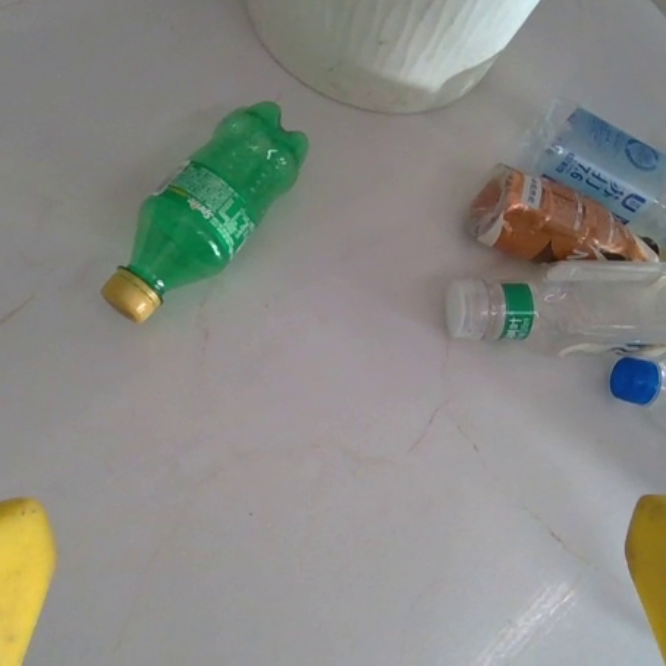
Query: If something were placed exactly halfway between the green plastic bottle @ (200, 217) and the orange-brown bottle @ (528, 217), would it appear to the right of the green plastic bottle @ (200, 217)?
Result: yes
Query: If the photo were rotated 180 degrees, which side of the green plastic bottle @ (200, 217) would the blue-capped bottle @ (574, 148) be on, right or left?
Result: left
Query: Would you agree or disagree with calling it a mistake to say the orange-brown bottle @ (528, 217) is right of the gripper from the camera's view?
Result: disagree
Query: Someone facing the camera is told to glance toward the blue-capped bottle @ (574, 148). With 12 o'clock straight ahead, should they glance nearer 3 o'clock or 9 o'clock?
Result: 9 o'clock
